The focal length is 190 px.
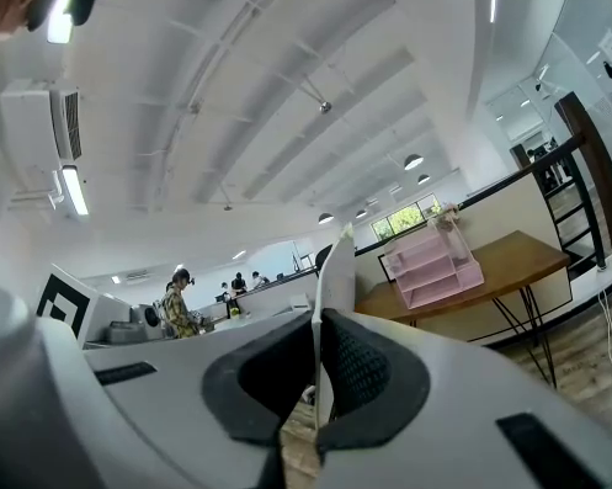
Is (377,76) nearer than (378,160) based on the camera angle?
Yes

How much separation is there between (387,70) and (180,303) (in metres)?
4.844

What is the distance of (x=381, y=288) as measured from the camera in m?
1.183

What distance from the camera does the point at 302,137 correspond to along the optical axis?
3.661 metres

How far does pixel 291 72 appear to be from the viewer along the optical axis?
1.996 meters

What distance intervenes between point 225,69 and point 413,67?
130.96 inches

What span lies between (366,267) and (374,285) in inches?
5.68

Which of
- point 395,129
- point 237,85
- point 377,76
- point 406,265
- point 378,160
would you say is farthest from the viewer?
point 378,160

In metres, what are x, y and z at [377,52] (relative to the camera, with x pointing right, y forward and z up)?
(1.101, 1.898, 3.061)

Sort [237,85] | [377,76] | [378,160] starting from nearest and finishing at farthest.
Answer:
[237,85] < [377,76] < [378,160]

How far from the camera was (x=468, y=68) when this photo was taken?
1037mm

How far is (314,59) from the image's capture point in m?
1.818

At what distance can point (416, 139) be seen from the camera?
4527mm

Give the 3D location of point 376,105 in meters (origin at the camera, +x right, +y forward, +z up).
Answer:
(1.490, 3.145, 2.986)

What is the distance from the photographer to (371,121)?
3624mm

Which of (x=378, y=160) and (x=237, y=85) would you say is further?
(x=378, y=160)

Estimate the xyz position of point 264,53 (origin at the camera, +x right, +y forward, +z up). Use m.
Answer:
(-0.595, 1.591, 2.346)

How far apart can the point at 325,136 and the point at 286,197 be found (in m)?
2.495

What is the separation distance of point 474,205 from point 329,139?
152.02 inches

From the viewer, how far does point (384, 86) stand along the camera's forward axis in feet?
8.705

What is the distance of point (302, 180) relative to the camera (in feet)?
17.370

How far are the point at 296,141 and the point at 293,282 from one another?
3279mm

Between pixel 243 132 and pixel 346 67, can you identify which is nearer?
pixel 346 67
